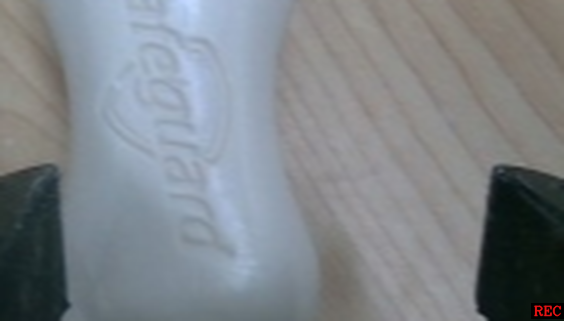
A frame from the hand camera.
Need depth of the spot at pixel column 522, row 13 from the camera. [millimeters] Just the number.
162
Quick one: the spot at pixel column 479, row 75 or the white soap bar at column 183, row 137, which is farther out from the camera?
spot at pixel column 479, row 75
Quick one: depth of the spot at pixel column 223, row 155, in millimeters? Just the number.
115
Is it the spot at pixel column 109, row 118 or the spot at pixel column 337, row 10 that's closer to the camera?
spot at pixel column 109, row 118
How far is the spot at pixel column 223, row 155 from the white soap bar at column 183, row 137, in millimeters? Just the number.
8
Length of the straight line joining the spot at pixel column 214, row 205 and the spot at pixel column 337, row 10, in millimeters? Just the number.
64
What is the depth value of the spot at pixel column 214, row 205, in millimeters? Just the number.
113
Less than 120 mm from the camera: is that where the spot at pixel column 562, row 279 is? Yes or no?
Yes.
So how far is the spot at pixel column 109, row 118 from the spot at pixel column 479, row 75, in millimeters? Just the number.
87
